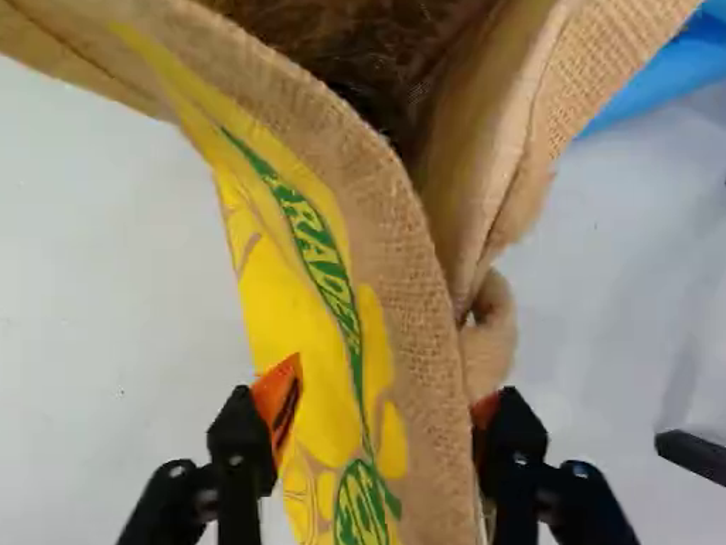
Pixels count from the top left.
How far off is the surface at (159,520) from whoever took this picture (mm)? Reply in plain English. From the lens, the surface at (159,520) is about 101 mm away.
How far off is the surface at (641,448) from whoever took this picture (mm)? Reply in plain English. From the lens, the surface at (641,448) is about 411 mm away.
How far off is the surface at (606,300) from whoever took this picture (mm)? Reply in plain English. From the lens, the surface at (606,300) is about 400 mm away.
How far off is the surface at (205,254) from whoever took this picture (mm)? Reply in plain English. From the lens, the surface at (205,254) is about 340 mm away.
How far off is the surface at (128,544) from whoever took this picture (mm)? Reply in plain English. From the lens, the surface at (128,544) is about 97 mm away.
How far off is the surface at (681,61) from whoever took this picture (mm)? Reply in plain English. From the lens, the surface at (681,61) is about 306 mm away.
